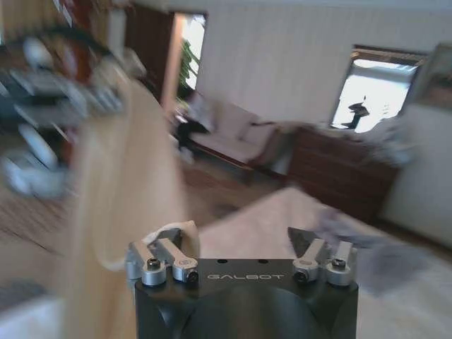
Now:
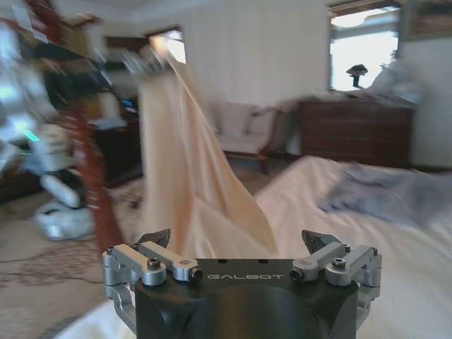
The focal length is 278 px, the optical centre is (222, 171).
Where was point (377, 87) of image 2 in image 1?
[373, 136]
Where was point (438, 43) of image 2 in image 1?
[439, 114]
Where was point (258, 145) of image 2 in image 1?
[248, 156]
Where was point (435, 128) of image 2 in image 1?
[413, 190]
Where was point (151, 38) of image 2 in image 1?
[176, 15]
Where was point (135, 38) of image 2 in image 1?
[159, 12]
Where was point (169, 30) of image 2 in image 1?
[196, 14]
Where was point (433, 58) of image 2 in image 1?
[430, 126]
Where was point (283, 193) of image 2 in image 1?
[260, 220]
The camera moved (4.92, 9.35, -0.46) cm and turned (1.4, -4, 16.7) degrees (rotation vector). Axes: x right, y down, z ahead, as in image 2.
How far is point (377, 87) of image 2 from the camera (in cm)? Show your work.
In image 1: (373, 136)
Lens distortion: small
Corrected for the turn = (373, 136) rotated by (-1.4, 4, -16.7) degrees = (382, 95)
Parallax in y = 95 − 87 = 8 px, too small to triangulate
Depth ≈ 272.8 cm
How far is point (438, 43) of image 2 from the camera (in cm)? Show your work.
In image 1: (439, 114)
Lens distortion: small
Corrected for the turn = (439, 114) rotated by (-1.4, 4, -16.7) degrees = (443, 52)
Parallax in y = 52 − 43 = 9 px, too small to triangulate
Depth ≈ 267.8 cm
